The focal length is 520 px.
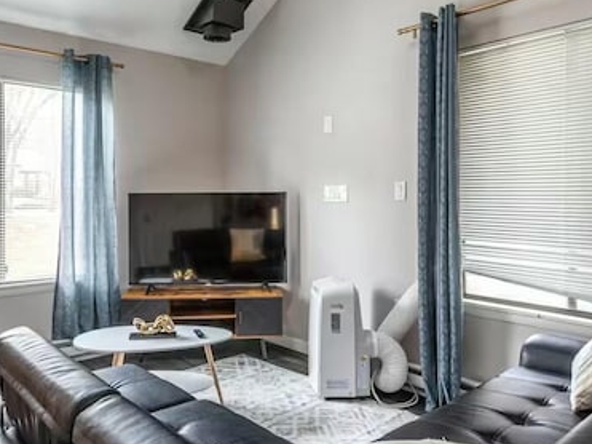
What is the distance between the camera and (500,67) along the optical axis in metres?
3.12

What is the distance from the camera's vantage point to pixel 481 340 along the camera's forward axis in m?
3.26

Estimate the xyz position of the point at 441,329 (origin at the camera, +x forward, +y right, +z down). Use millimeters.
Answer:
(3116, 824, 616)

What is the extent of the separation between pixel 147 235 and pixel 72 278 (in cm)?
65

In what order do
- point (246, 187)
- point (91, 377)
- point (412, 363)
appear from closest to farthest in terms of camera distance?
point (91, 377), point (412, 363), point (246, 187)

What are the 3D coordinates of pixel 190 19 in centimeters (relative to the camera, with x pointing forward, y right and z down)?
(421, -88, -168)

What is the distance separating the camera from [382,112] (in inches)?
143

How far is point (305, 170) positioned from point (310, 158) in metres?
0.10

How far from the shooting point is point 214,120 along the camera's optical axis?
4930 mm

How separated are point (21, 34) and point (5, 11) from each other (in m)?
0.20

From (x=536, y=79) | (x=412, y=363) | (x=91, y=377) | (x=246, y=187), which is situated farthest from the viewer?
(x=246, y=187)

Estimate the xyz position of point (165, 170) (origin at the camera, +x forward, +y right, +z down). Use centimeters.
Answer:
(454, -117, -47)

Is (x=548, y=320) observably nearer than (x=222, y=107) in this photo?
Yes

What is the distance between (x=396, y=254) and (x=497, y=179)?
80 cm

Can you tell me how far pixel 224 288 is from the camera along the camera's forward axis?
4159mm

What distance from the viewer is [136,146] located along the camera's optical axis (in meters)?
4.33

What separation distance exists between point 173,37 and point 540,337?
352cm

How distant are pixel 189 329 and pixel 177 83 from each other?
243 cm

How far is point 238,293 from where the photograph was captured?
160 inches

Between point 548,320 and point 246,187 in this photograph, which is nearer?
point 548,320

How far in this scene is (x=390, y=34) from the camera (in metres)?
3.54

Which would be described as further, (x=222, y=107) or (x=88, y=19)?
(x=222, y=107)

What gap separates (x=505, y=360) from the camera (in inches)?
125
